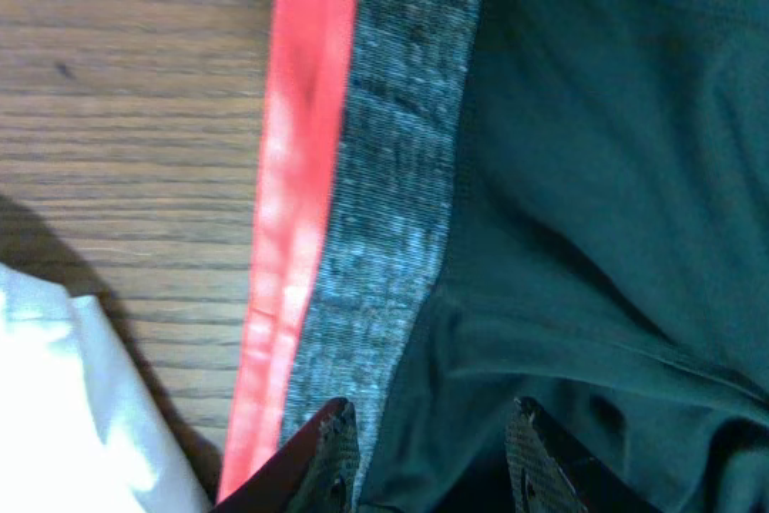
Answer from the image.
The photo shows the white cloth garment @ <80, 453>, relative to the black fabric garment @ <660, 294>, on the left.
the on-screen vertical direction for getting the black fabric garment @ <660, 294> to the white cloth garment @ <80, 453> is down
